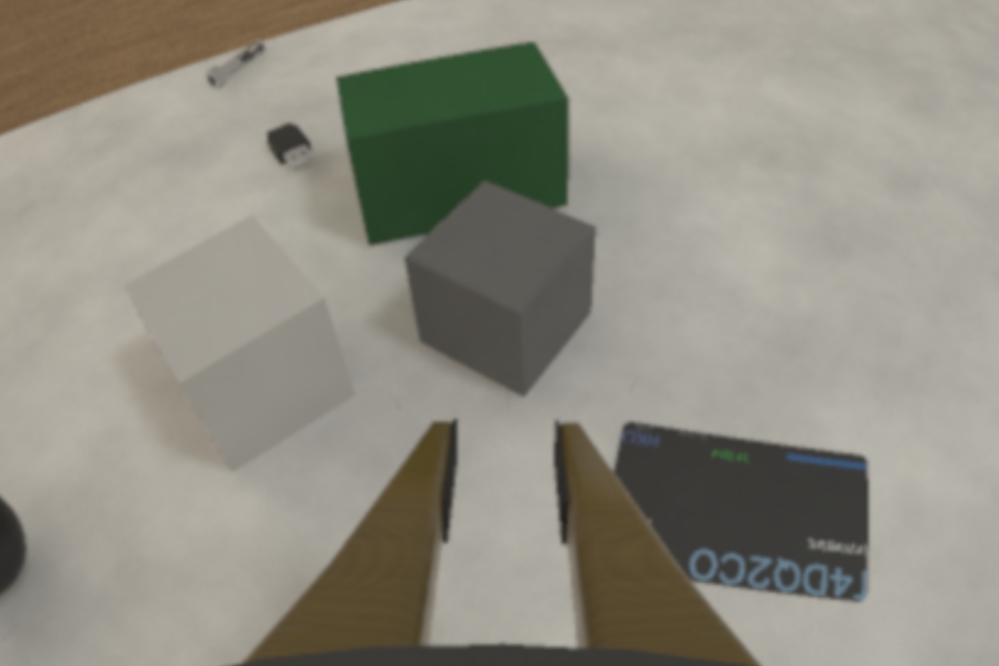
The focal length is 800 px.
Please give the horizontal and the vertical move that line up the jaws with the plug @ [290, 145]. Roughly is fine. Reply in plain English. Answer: Move 10 centimeters to the left and 2 centimeters up.
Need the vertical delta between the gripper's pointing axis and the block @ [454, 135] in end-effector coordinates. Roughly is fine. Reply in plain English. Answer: 3 centimeters up in the wrist view.
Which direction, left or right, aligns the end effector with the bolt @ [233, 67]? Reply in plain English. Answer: Left, I think.
